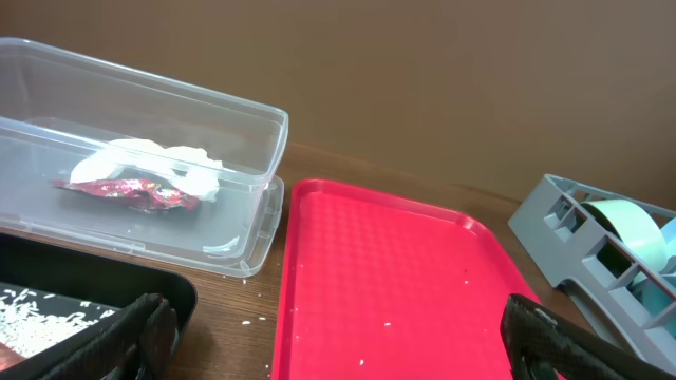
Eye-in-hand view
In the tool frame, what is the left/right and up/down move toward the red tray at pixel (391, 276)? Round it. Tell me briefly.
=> Go 6 centimetres to the right and 18 centimetres down.
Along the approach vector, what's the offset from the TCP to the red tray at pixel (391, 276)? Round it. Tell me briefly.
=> 23 centimetres in the pointing direction.
